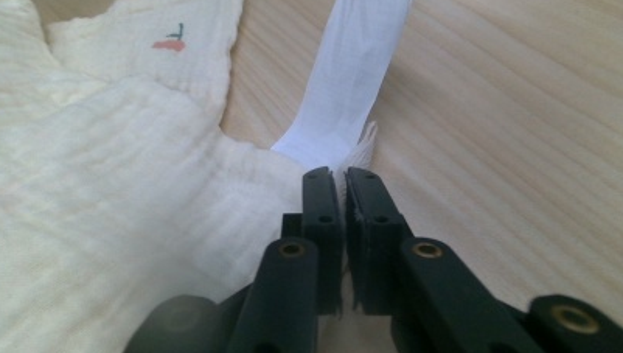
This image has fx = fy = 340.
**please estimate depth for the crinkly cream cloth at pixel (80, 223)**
Its depth is about 10.1 centimetres.

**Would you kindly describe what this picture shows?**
A black gripper is closed on the edge of a crinkly cream cloth, next to a pale strip of material, on a light wood-grain surface.

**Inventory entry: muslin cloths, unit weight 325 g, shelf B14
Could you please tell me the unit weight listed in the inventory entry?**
325 g

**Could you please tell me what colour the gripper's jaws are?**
Black

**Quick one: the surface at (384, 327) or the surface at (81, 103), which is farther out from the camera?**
It's the surface at (81, 103).

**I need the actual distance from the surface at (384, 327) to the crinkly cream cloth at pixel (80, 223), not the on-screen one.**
9.6 centimetres or so.

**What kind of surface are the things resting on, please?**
A light wood-grain surface

